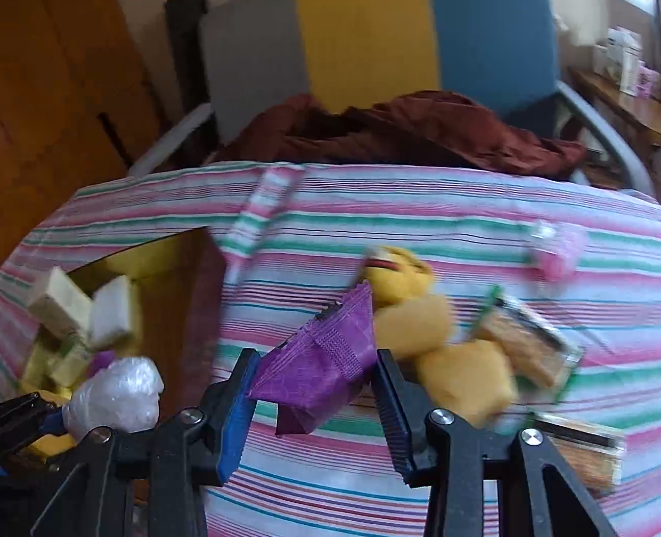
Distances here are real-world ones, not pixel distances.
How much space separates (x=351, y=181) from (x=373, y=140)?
5.46 inches

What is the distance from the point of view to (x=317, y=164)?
18.58 inches

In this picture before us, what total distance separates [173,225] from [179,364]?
0.967 ft

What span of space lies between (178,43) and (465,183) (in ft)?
3.767

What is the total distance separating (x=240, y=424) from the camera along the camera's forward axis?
0.082 metres

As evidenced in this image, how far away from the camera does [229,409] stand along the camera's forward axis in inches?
3.10

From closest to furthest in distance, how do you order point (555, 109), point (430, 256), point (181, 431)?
1. point (181, 431)
2. point (430, 256)
3. point (555, 109)

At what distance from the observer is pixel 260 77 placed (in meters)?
0.848

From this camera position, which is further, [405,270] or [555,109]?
[555,109]

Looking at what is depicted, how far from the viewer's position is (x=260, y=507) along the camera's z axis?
17.8cm

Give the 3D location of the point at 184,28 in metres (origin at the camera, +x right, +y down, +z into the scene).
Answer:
(-0.529, -0.900, 0.816)

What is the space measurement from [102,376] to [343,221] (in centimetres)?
29.7

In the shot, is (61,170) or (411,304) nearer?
(411,304)

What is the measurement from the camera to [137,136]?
1.143 meters

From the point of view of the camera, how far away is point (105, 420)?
121 millimetres

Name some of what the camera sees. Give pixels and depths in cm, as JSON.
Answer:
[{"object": "purple packet", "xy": [322, 366], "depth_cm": 9.9}]

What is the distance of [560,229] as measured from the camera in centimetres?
27.0

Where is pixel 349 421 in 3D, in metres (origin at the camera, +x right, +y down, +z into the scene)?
(0.016, 0.117, 0.219)
